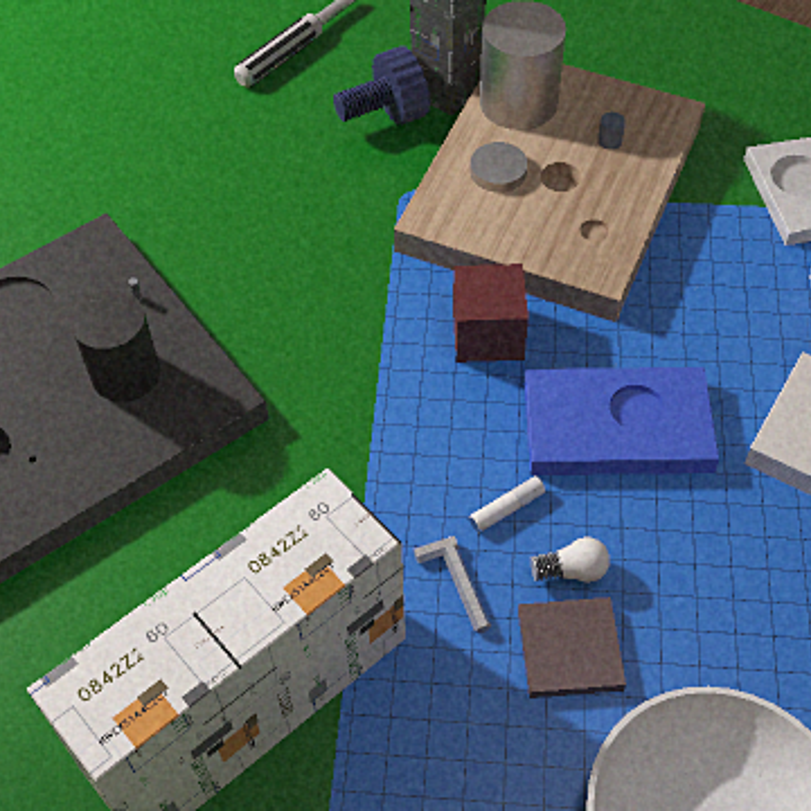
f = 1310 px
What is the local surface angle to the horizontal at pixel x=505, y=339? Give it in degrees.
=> approximately 90 deg
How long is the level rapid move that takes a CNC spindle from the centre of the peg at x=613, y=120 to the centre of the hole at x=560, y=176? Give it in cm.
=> approximately 5 cm
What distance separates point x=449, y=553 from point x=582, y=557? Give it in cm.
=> approximately 7 cm
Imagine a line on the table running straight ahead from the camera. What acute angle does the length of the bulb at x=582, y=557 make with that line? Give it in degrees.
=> approximately 81 deg
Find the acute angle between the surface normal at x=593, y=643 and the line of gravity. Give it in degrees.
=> approximately 0 deg
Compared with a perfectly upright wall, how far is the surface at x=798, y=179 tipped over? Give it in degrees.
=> approximately 89 deg
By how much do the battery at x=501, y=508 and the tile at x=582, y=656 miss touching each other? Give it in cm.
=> approximately 5 cm
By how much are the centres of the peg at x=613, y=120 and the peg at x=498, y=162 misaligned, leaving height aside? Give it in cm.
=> approximately 8 cm
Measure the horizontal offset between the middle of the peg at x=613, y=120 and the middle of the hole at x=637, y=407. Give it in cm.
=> approximately 20 cm
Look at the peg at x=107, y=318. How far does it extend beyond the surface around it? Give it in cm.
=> approximately 5 cm
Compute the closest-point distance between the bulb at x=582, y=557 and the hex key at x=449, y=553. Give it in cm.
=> approximately 3 cm
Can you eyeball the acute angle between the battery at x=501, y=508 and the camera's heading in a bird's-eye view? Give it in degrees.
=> approximately 57 deg
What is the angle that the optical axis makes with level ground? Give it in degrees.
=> approximately 56 deg
